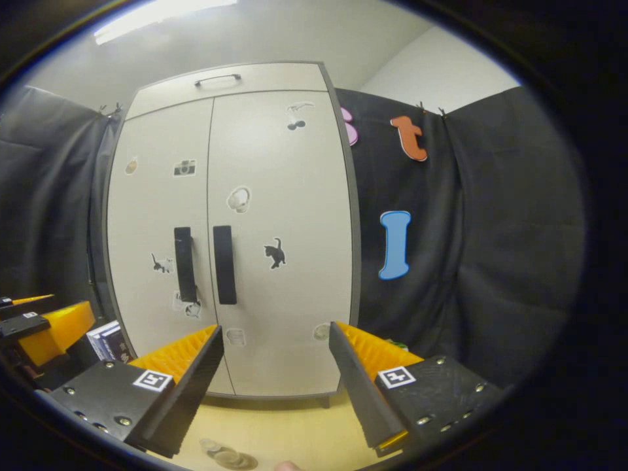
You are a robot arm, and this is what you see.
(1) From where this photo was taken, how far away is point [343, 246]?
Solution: ~365 mm
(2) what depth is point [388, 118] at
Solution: ~786 mm
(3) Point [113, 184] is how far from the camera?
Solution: ~262 mm
